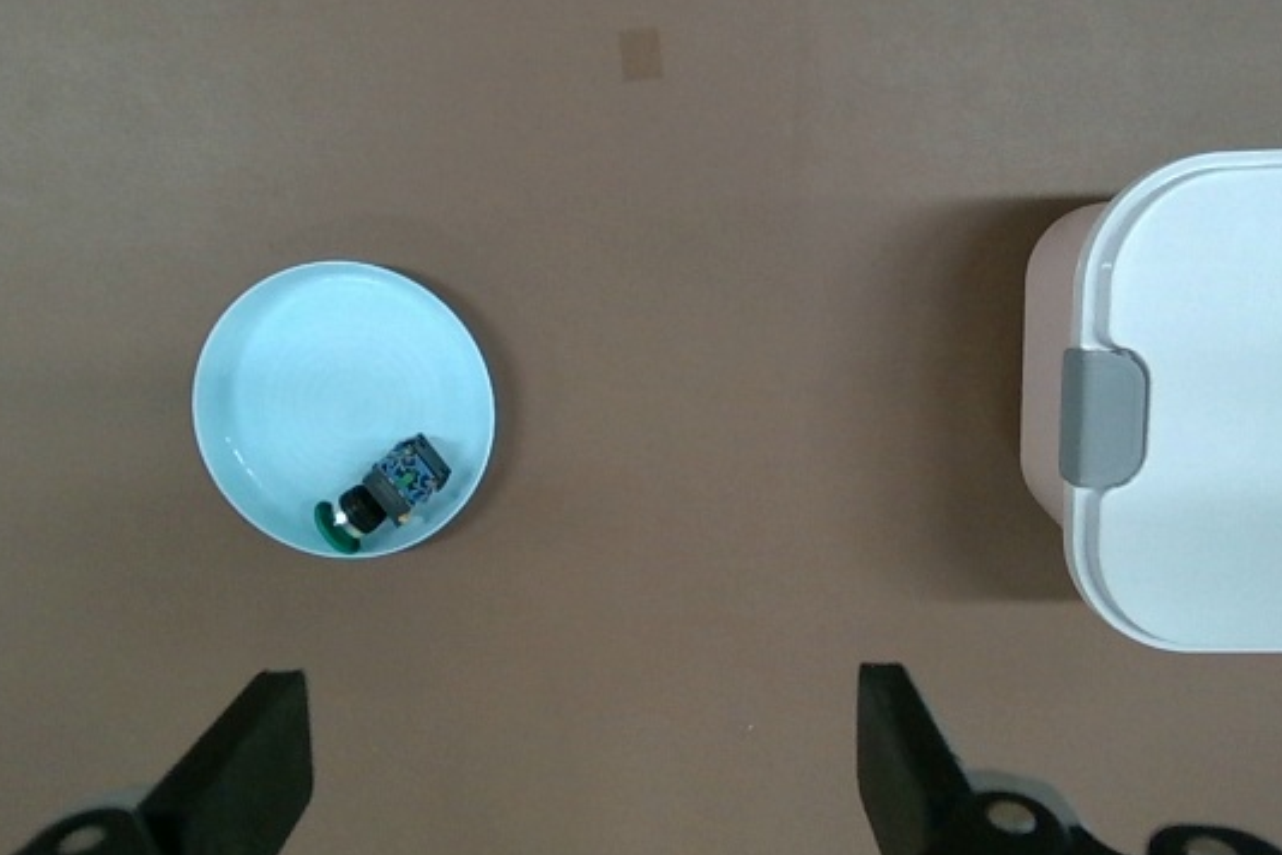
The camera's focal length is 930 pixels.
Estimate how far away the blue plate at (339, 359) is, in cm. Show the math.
Real span ≈ 18.6 cm
Edge pixels: (193, 409), (493, 409)
Apparent span = 493 − 193 = 300 px
Distance = focal length × real span ÷ apparent span = 930 × 18.6 ÷ 300 = 57.7 cm
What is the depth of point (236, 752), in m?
0.125
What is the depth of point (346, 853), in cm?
62.8
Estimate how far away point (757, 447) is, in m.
0.586
